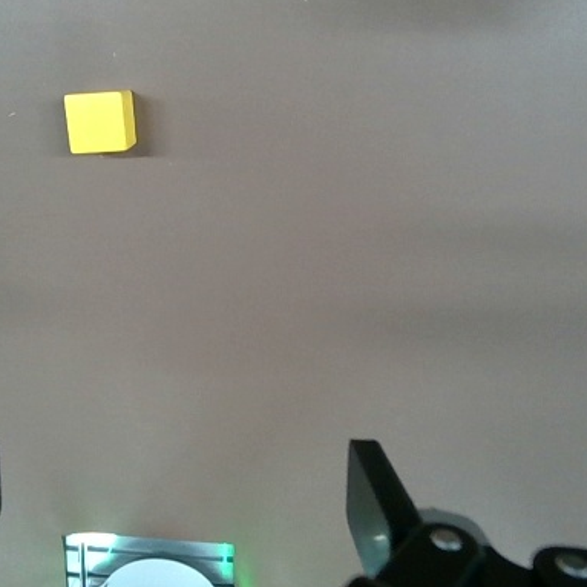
Q1. Is the block near (100, 120) left or right of the gripper, and by how much? Reply in plain English.
A1. Best guess: 8.6 cm left.

Q2. How far must the end effector move forward until its tips are level with the block near (100, 120)? Reply in plain English.
A2. 35.5 cm or so.

Q3. Based on the hand-eye camera, up or down to aim at the block near (100, 120)? Reply in plain English.
A3. Move the hand up.

